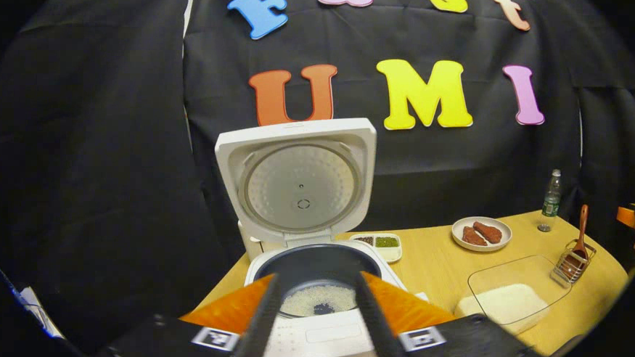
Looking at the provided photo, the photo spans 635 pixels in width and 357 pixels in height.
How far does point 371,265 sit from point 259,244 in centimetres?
29.6

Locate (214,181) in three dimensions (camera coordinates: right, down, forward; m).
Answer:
(-0.401, 0.016, 0.840)

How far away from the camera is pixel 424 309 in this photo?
8.6cm

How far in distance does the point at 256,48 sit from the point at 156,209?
76.2cm

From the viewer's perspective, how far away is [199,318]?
0.256 feet

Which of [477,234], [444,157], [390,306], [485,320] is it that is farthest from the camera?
[444,157]

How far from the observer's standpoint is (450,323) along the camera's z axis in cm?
6.2

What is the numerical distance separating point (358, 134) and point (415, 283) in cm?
39.5

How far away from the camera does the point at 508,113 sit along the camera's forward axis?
24.30 inches

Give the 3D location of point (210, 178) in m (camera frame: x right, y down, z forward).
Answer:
(-0.414, 0.000, 0.834)

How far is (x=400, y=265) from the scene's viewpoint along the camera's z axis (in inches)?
20.32

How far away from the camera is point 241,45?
29.38 inches

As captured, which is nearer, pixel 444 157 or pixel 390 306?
pixel 390 306

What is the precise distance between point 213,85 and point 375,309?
905 millimetres

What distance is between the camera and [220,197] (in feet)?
2.800

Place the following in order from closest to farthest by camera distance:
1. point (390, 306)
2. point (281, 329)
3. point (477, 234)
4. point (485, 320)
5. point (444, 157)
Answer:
point (485, 320) < point (390, 306) < point (281, 329) < point (477, 234) < point (444, 157)

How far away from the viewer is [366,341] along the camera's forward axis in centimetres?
15.8

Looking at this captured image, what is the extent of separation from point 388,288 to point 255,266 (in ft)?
0.956

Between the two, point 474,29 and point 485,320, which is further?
point 474,29

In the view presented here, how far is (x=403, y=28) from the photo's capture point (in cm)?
65.0

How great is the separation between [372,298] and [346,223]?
0.966ft

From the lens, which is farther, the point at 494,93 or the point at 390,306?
the point at 494,93

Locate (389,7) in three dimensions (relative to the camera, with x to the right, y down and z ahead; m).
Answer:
(0.271, -0.756, 0.635)
